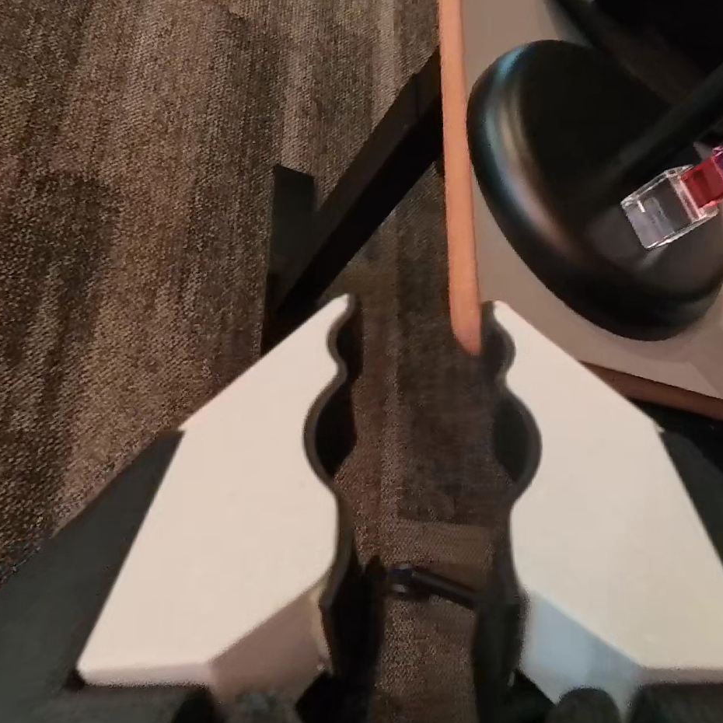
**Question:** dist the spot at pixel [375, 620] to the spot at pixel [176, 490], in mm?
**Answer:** approx. 985 millimeters

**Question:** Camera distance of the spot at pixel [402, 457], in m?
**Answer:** approx. 1.121 meters

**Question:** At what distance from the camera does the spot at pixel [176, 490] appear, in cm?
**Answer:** approx. 8.7 centimeters

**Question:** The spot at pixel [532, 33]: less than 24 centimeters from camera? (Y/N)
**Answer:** N

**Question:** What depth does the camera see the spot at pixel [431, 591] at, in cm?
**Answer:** approx. 94.6 centimeters

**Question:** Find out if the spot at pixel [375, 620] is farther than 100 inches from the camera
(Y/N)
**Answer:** N

